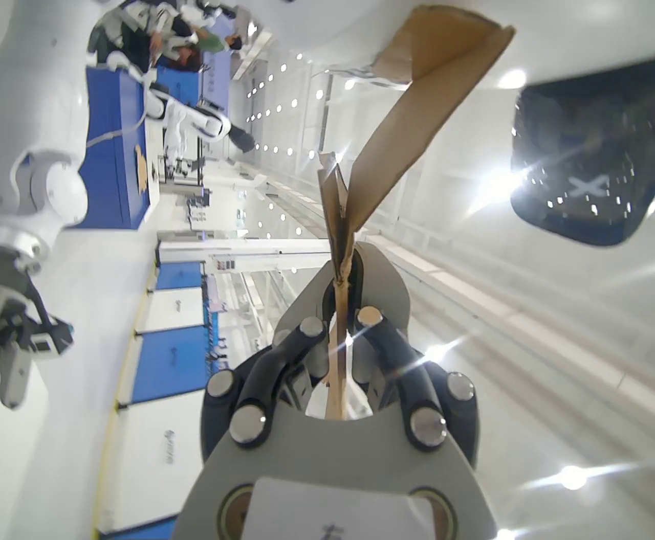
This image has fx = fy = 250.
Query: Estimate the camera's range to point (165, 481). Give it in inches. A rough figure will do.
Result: approximately 94 inches
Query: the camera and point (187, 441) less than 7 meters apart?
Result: yes
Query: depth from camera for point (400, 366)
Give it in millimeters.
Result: approximately 72 millimeters
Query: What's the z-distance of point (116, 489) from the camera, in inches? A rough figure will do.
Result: approximately 86 inches
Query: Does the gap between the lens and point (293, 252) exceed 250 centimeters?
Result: yes
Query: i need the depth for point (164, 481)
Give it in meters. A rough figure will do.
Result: approximately 2.39 meters
